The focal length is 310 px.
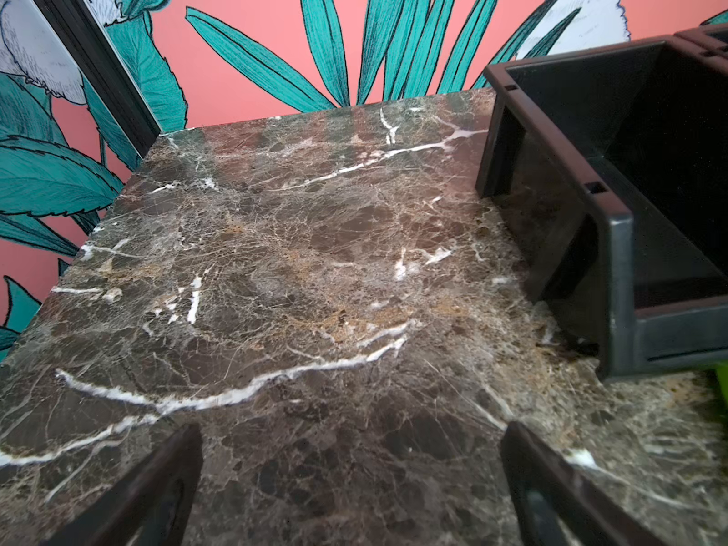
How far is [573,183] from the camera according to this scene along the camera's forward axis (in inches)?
5.42

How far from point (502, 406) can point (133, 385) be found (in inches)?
8.35

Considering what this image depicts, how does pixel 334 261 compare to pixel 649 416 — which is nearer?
pixel 649 416

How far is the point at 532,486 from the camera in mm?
85

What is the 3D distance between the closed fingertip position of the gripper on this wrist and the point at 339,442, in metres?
0.069

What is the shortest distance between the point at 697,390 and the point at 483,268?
0.110 metres

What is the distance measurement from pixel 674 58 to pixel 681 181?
2.79 inches

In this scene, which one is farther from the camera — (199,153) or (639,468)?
(199,153)

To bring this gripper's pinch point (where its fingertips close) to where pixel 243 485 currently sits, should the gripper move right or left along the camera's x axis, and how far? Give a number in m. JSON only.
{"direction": "left", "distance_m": 0.053}

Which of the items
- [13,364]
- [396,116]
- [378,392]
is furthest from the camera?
[396,116]

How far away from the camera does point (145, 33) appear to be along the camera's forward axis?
0.327 meters

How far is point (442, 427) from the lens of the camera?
0.157m

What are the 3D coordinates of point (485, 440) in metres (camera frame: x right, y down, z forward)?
(0.058, 0.074, 0.152)

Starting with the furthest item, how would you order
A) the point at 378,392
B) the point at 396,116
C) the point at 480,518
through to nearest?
the point at 396,116 > the point at 378,392 > the point at 480,518

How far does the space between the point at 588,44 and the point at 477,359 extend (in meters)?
0.402

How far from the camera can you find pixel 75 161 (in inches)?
12.39

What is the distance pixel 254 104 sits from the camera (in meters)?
0.389

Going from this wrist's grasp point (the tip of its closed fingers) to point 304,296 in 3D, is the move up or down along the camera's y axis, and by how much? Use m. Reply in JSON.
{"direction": "up", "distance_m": 0.033}

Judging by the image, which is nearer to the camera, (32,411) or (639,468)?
(639,468)

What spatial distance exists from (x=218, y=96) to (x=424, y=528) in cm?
45.1

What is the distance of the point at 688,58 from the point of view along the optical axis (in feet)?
0.623

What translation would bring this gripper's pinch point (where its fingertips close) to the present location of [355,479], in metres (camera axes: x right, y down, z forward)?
(0.001, 0.042, 0.051)

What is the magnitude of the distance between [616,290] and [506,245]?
9.6 centimetres

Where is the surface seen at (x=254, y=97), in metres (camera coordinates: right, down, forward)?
(-0.142, -0.213, 0.382)

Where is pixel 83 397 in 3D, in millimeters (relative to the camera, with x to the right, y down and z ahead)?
(-172, 71, 181)

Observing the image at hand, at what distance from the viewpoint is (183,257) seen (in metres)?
0.242

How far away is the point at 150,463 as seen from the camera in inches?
2.91
